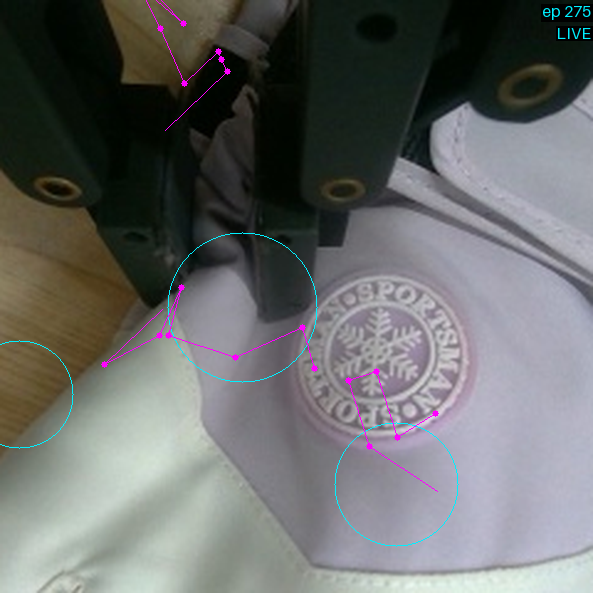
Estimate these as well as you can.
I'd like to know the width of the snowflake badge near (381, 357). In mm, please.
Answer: about 28 millimeters
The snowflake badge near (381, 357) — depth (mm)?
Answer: about 87 millimeters
